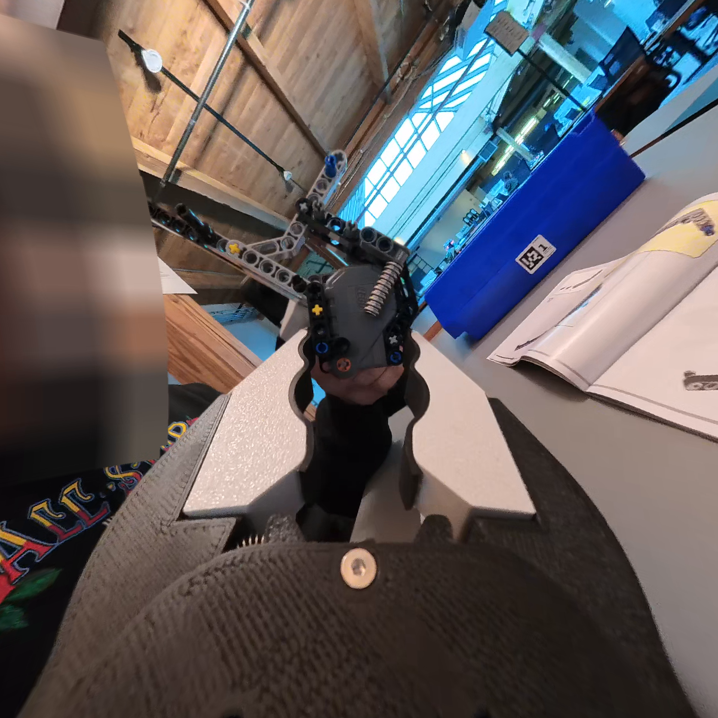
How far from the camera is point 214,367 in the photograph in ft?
3.092

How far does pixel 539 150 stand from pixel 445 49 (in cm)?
203.0

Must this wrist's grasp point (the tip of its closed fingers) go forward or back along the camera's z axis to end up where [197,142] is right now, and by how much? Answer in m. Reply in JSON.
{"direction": "forward", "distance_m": 2.795}

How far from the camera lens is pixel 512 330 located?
1.151 ft

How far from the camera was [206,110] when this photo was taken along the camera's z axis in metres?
2.804

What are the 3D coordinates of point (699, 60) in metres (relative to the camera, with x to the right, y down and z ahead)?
(3.905, -3.417, 3.451)

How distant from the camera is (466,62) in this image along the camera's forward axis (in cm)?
497.3

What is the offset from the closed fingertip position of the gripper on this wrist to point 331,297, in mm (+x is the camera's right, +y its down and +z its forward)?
(-13, -14, -15)

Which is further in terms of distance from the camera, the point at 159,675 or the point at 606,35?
the point at 606,35

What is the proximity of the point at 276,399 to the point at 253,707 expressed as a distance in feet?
0.205

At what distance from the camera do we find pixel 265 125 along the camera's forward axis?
137.05 inches

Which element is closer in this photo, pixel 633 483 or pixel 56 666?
pixel 56 666

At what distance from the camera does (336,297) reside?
138 millimetres

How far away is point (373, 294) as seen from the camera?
0.135m

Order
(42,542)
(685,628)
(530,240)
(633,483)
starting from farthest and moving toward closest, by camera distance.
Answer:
(530,240) → (42,542) → (633,483) → (685,628)

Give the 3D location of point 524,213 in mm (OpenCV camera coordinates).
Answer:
(208, -183, 379)

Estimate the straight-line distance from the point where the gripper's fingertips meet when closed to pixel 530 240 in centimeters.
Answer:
35.0

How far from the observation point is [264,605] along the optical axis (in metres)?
0.045

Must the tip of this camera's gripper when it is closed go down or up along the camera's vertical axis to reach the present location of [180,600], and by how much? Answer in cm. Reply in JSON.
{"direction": "down", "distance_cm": 5.1}

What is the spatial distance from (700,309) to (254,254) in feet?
0.720

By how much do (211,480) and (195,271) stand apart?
490.4cm

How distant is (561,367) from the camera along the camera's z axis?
17.7 cm

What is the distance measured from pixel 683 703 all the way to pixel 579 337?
17.4cm

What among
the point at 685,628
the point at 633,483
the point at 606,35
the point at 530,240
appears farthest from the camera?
the point at 606,35

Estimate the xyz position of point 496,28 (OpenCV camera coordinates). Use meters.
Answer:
(1.184, -2.858, 2.603)

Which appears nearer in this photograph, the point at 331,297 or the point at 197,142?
the point at 331,297

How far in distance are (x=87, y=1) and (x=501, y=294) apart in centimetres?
305.4
